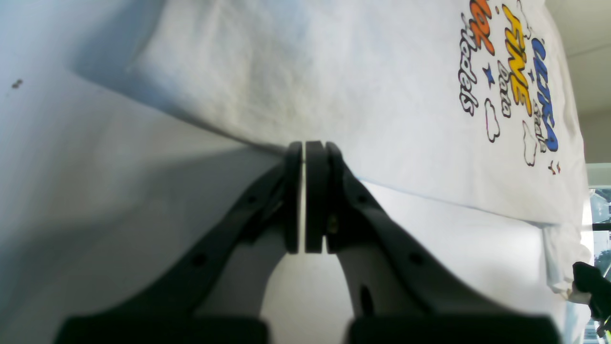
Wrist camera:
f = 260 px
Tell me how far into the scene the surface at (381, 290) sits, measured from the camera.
6.8 centimetres.
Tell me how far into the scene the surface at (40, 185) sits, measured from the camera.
6.8 centimetres.
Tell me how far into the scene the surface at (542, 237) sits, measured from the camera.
30.7 centimetres.
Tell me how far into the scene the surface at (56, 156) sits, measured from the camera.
7.0 centimetres.
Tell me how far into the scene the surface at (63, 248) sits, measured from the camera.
7.1 centimetres.
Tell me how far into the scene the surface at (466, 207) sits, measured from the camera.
20.5 centimetres.
